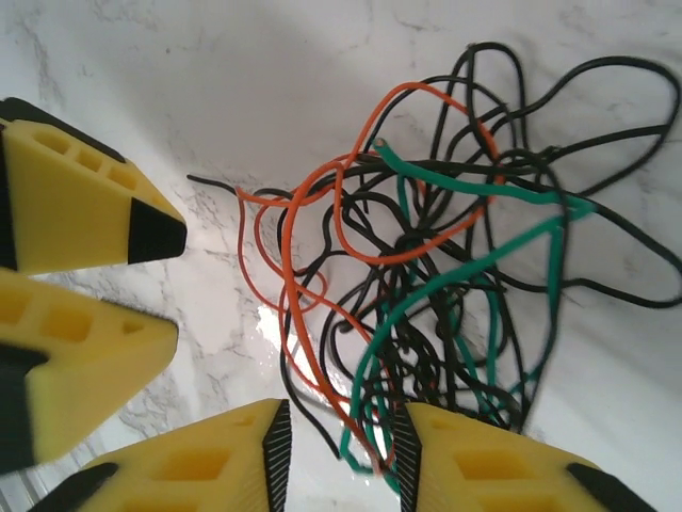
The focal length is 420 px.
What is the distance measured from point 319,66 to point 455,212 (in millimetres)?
97

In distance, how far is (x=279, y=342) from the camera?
0.667 ft

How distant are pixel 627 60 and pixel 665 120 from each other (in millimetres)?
26

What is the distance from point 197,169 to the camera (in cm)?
22.8

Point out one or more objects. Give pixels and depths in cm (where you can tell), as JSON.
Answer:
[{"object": "cables", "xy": [426, 267]}, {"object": "marble table", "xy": [160, 64], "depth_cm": 24.2}]

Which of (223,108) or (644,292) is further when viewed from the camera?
(223,108)

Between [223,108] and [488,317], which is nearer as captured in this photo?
[488,317]

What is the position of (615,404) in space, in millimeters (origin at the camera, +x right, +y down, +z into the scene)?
(97, 52, 148)

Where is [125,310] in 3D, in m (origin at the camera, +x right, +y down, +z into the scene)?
(-0.056, 0.013, 0.109)

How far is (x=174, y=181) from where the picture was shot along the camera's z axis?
0.234 metres

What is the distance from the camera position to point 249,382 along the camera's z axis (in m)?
0.209

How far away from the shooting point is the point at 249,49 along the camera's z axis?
0.217 metres

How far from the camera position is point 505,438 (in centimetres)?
7.1

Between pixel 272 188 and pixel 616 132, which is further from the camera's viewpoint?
pixel 272 188

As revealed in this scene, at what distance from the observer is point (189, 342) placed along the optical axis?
22.6 cm

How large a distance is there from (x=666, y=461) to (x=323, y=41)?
218 mm

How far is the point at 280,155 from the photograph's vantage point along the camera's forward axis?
0.680 feet

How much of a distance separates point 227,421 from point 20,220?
4.52 inches
